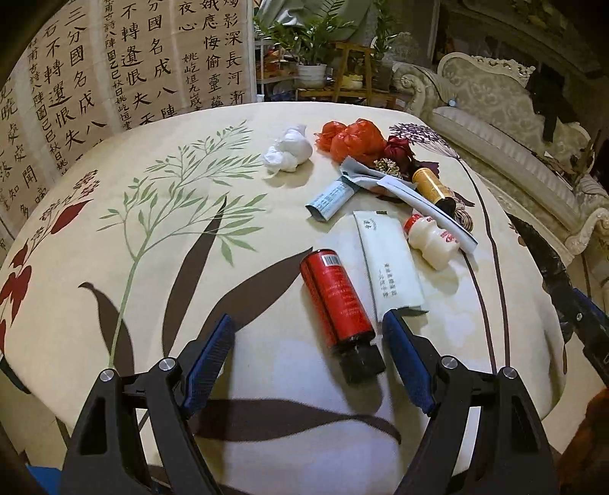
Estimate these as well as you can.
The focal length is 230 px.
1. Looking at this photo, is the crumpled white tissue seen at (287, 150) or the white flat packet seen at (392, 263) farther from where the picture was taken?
The crumpled white tissue sits farther back.
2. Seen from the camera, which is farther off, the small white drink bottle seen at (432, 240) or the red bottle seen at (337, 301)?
The small white drink bottle.
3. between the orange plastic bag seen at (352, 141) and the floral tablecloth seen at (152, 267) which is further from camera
I think the orange plastic bag.
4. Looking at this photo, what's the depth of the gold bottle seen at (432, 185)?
The gold bottle seen at (432, 185) sits about 0.18 m away.
